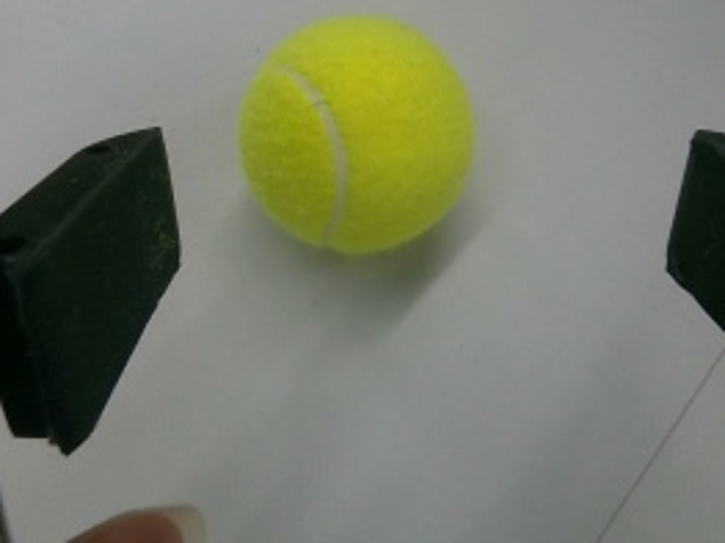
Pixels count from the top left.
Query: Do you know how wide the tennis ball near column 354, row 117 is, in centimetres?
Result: 6 cm
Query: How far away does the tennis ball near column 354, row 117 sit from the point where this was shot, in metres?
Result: 0.14 m
